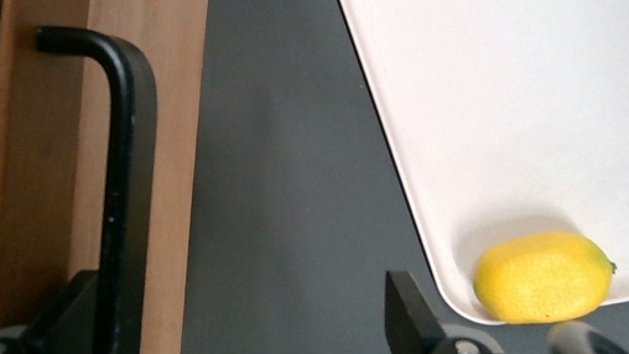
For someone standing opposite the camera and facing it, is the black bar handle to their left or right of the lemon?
Right
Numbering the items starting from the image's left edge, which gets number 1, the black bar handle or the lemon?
The black bar handle
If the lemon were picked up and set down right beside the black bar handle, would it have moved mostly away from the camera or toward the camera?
Toward the camera
